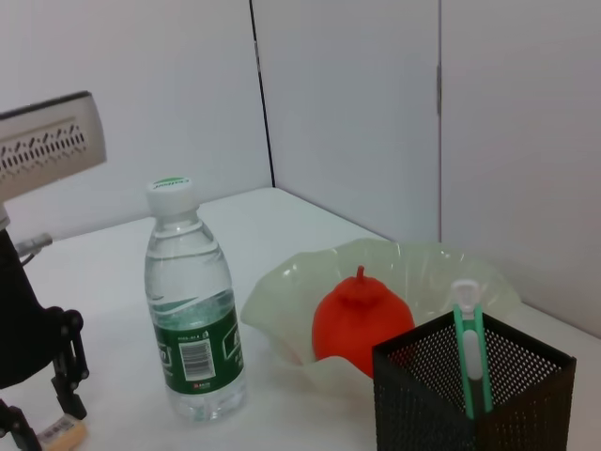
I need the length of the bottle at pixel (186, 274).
close to 18.1 centimeters
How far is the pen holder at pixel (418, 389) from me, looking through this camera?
27.2 centimeters or so.
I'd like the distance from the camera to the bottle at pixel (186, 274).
Close to 38.4 centimeters.
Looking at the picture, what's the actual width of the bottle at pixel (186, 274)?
Best guess: 5.8 centimeters.
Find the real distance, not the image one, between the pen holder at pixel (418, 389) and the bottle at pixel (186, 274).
Close to 18.1 centimeters.
